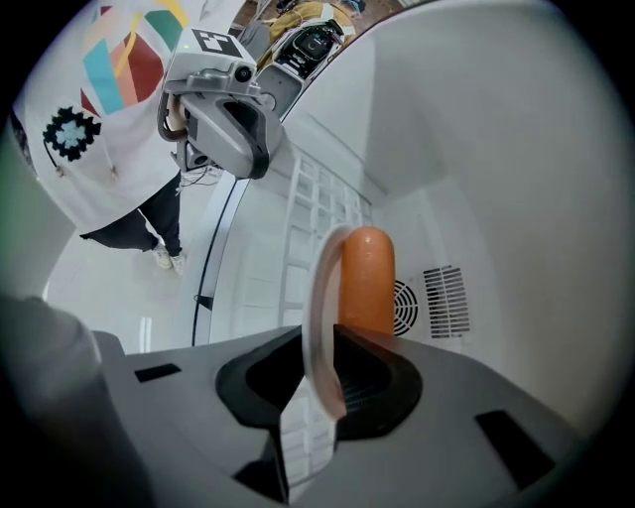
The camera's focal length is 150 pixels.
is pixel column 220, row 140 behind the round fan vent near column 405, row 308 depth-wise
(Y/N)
N
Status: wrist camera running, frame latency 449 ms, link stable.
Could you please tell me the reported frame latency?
The reported frame latency is 449 ms.
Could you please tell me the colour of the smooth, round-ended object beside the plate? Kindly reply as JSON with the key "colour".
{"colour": "orange"}
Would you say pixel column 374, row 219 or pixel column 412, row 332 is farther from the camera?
pixel column 374, row 219
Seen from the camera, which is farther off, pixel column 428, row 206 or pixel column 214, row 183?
pixel column 214, row 183
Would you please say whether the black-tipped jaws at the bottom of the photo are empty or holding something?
Holding something
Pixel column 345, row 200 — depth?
20.8 centimeters
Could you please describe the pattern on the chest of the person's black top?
The top is white, with colourful geometric shapes.
